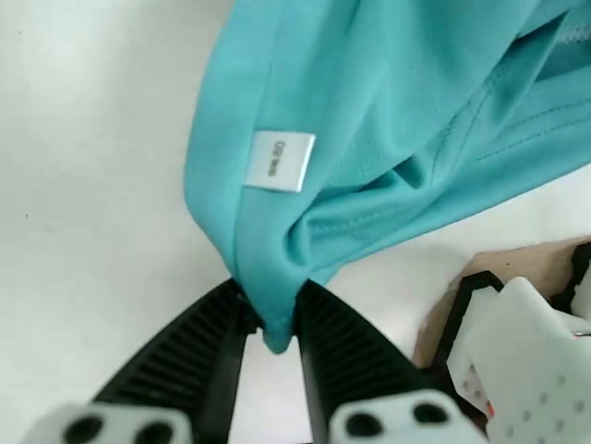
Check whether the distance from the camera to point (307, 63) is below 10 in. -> yes
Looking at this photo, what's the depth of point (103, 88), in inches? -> roughly 7.5 in
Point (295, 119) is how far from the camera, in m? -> roughly 0.139 m
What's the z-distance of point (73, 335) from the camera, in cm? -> roughly 24.4 cm
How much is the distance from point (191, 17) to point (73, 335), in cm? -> roughly 18.7 cm
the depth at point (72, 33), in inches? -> roughly 7.2 in
